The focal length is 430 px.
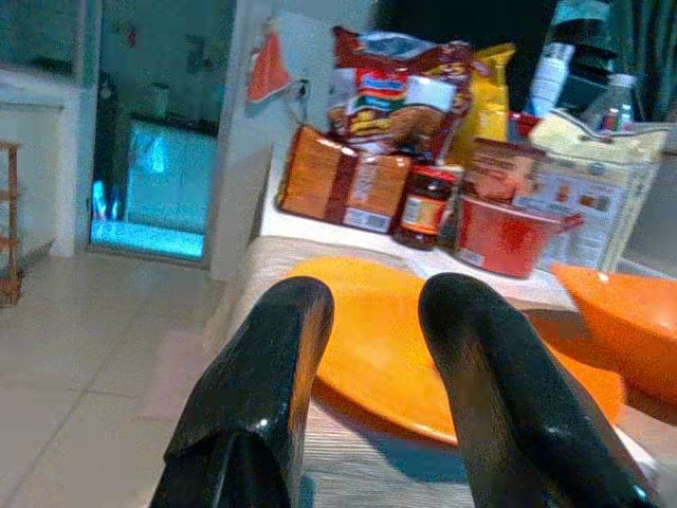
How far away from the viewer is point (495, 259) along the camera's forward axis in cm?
52.6

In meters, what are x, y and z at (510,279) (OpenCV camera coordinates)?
(0.199, 0.032, 0.514)

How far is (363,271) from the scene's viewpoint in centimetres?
34.4

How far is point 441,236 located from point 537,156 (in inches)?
6.19

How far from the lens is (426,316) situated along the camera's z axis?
97mm

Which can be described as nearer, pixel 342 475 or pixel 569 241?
pixel 342 475

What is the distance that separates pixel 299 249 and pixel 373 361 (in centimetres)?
21.7

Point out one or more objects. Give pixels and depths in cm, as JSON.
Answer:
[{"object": "white bag", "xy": [592, 169], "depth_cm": 55.1}, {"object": "table", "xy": [317, 228], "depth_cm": 56.6}, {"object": "jar", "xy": [423, 210], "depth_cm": 56.2}, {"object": "box", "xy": [341, 189], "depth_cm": 58.8}, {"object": "snack bags", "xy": [407, 91], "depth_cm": 56.8}]

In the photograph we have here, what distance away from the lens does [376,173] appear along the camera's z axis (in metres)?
0.59

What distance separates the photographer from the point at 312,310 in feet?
0.28

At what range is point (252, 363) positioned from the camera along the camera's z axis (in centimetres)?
6.5

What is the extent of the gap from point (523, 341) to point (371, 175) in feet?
1.75

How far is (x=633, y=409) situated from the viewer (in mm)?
270

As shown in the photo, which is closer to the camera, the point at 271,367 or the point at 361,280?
the point at 271,367

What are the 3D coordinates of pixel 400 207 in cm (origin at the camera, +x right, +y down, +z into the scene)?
(7.9, -6.2, 59.4)

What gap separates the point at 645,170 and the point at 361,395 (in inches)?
21.57

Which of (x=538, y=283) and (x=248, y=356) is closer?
(x=248, y=356)

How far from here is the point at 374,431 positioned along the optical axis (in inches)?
7.57
